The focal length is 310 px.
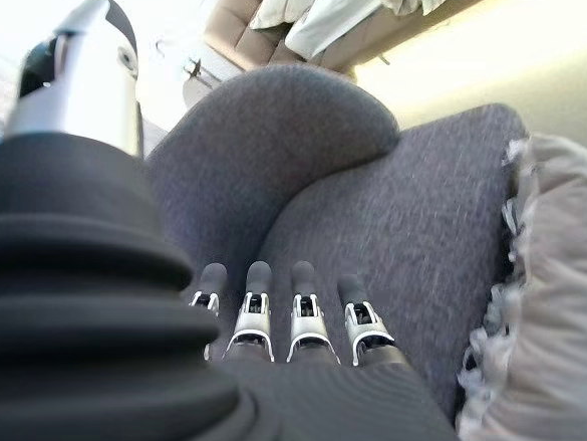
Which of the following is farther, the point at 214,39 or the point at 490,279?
the point at 214,39

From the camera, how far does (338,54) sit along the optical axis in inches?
60.50

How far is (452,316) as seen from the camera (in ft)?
1.298

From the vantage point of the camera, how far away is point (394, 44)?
1.252 metres

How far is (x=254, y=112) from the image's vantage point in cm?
67.7

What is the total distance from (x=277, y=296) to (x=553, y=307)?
423 mm

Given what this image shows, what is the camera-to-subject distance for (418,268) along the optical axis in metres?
0.436

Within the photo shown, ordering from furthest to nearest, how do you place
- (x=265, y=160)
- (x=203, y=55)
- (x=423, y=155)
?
(x=203, y=55) > (x=265, y=160) > (x=423, y=155)

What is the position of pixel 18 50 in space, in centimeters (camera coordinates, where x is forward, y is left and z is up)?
(129.0, 120.4, 74.3)

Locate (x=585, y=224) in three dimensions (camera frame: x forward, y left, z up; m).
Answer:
(0.370, -0.313, -0.003)

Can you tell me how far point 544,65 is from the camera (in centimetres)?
89.6

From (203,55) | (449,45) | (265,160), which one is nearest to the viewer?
(265,160)

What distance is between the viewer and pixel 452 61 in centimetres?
120.5

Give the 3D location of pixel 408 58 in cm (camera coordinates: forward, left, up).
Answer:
(131.3, -46.6, 66.0)

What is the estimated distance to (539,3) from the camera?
917 mm

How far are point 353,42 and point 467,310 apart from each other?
4.530 ft

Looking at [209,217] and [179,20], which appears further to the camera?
[179,20]

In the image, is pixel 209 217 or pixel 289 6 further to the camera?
pixel 289 6

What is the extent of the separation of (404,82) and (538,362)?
128.3 cm

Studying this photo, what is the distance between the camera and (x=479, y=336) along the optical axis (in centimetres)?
39.4

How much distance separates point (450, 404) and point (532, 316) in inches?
5.04

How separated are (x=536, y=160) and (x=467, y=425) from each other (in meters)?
0.325

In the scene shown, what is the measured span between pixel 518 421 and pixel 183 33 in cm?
191.2
